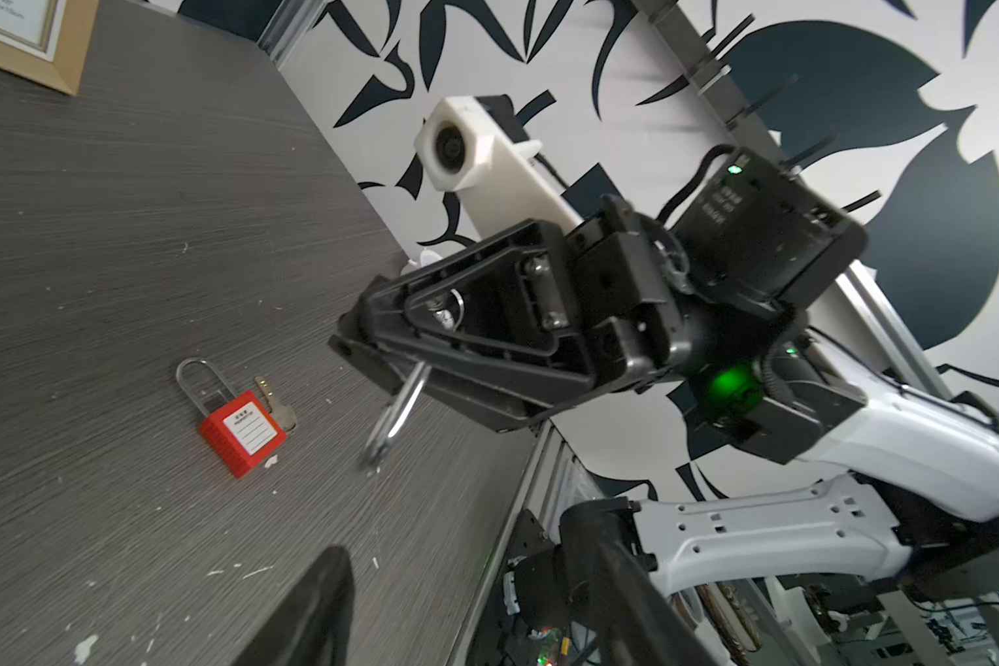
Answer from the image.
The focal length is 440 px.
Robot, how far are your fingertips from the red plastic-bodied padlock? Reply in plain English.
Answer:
The fingertips are 10.6 in from the red plastic-bodied padlock.
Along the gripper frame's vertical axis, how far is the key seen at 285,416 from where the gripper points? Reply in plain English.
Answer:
The up/down move of the end effector in its own frame that lines it up with the key seen at 285,416 is 5.6 in down.
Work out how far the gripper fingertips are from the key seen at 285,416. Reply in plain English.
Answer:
Around 12.3 in, I'd say.
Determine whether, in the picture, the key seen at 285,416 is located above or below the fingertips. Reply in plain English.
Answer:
The key seen at 285,416 appears above the fingertips in the picture.
